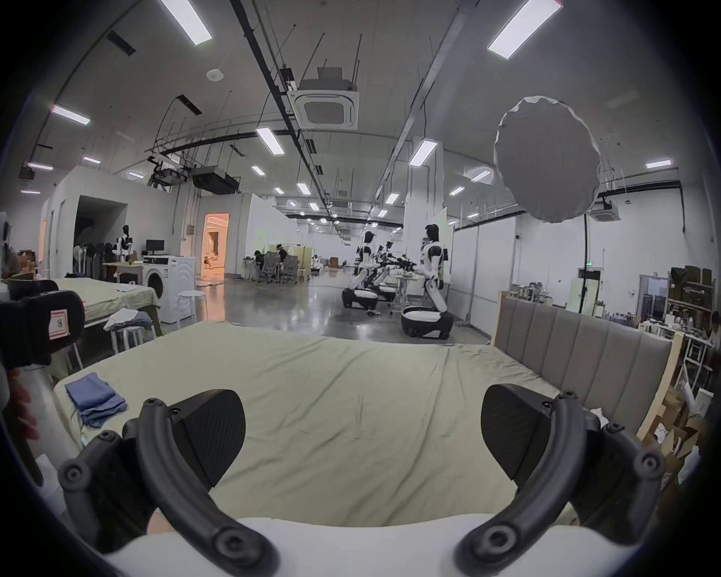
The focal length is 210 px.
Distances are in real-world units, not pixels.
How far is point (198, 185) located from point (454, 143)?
8635 millimetres

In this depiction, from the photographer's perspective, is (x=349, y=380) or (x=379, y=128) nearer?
(x=349, y=380)

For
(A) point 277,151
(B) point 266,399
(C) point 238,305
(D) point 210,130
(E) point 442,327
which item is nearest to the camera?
(B) point 266,399

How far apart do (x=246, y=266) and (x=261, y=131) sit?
15.629 feet

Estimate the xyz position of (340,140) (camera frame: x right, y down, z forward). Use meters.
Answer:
(-0.686, -5.223, 6.351)

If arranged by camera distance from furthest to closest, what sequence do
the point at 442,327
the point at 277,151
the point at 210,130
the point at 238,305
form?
the point at 210,130 → the point at 277,151 → the point at 238,305 → the point at 442,327

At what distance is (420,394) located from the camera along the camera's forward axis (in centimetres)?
70.2

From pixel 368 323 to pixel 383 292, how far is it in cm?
206.5

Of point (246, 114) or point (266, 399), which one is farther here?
point (246, 114)

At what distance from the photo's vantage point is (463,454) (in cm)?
39.8

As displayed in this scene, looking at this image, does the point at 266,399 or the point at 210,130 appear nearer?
the point at 266,399

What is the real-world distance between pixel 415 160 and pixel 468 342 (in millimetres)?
4079

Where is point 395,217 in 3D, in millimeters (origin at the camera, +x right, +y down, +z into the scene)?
(1483, -2949, 8495)

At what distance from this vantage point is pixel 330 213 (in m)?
8.425

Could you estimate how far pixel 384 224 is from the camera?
27.466ft

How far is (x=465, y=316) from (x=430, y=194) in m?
4.262

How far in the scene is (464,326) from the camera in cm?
352.6

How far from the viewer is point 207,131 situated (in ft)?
15.228

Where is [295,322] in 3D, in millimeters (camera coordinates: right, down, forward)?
(-973, 509, 3104)

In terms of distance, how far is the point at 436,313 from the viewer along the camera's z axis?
279.5cm

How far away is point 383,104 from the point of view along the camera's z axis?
14.042 ft

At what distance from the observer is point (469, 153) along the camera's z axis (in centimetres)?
595.3

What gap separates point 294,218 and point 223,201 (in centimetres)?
298.4
